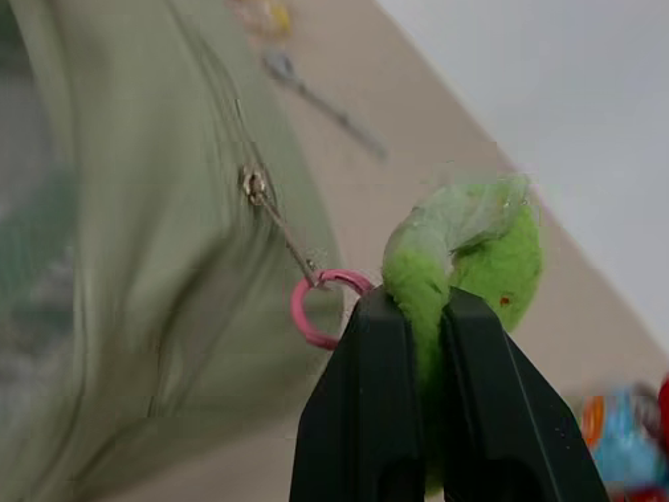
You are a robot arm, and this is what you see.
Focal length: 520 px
Q: Next: depth of the green plush keychain located at 469,254 minus depth of pixel 531,387. [centimetres] Number only.
A: 4.1
Q: Tell me the distance between the camera and pixel 623,413. [centimetres] Number only.
A: 31.5
Q: Between pixel 456,363 and pixel 660,354, which is at greater depth?
A: pixel 660,354
Q: depth from camera for pixel 415,236
[centimetres] Number only.
A: 8.7
Q: What is the depth value of pixel 476,323 in centimetres? Number only.
A: 7.4
Q: How far is pixel 660,354 from the green plush keychain located at 469,254 in centimetres? Number only.
A: 57.0
Q: Tell me the distance from the viewpoint to pixel 459,315. [centimetres] Number only.
A: 7.6
